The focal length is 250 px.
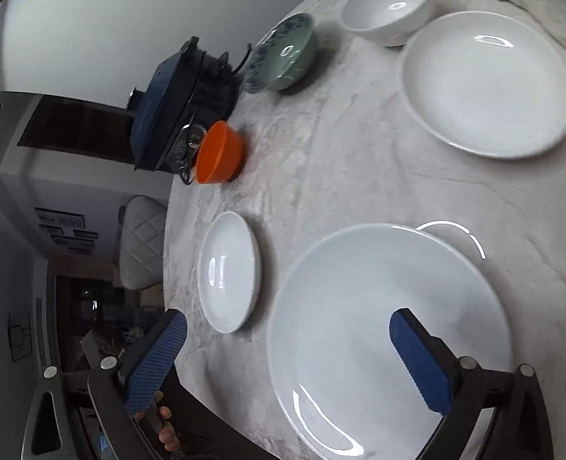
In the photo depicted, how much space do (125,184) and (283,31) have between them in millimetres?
2116

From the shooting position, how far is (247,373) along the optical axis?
30.6 cm

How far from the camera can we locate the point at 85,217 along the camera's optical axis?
2142mm

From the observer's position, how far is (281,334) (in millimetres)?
232

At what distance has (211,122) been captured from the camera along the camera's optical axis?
465 millimetres

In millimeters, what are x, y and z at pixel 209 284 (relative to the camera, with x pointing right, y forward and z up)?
(-125, 395, -91)

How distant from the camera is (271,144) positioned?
0.335m

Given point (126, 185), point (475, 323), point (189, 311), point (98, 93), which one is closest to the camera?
point (475, 323)

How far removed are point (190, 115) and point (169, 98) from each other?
6.0cm

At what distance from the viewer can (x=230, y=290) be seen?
1.189 feet

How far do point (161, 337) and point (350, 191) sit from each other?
194 mm

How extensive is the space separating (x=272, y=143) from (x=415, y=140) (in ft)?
0.677

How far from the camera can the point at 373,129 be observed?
0.208 m

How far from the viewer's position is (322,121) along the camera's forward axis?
0.262 m

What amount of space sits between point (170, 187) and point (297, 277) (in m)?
2.286

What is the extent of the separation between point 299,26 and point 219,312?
45.8 cm

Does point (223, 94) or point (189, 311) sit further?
point (189, 311)

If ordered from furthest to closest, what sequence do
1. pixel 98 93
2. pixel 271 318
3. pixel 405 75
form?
pixel 98 93 → pixel 271 318 → pixel 405 75

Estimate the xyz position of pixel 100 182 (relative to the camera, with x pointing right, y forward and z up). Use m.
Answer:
(-1.599, 1.712, 0.433)

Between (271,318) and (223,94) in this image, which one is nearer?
(271,318)

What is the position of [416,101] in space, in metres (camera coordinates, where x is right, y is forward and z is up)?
(0.104, 0.155, 0.103)

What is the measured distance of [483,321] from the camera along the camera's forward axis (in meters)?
0.108

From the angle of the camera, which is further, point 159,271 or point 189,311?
point 159,271
